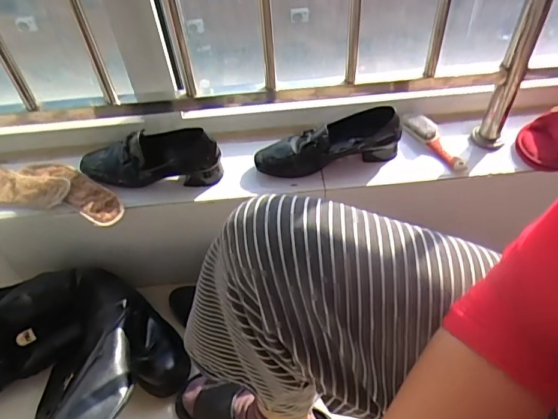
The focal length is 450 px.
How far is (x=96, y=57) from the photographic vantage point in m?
0.655

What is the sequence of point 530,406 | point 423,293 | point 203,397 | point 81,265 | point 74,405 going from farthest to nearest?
1. point 81,265
2. point 203,397
3. point 74,405
4. point 423,293
5. point 530,406

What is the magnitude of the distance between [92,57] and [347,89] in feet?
1.283

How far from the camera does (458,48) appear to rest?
2.731 feet

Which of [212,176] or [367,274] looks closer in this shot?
[367,274]

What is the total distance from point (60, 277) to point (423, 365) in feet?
2.233

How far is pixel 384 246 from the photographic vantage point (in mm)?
360

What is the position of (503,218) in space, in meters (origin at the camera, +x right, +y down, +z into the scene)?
(0.413, 0.017, 0.820)

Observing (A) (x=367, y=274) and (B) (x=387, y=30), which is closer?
(A) (x=367, y=274)

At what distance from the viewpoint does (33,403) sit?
0.836m

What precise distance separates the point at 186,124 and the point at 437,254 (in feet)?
1.927

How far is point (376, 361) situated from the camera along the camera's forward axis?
1.172 ft

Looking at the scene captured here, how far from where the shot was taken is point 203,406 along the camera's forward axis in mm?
746

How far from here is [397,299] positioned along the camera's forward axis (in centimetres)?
35.7

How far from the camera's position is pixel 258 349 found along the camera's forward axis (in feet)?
1.377

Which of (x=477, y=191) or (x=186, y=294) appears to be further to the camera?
(x=186, y=294)

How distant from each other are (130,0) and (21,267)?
570 millimetres

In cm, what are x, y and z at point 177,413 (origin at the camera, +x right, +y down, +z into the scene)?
(-17.5, 35.3, 77.1)

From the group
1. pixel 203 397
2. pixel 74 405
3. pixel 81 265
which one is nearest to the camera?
pixel 74 405

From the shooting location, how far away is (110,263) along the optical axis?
0.908 metres

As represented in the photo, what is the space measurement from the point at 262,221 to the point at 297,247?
0.038 metres

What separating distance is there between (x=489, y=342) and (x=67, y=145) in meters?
0.830

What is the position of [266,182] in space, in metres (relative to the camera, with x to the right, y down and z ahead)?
(-0.022, -0.049, 0.801)
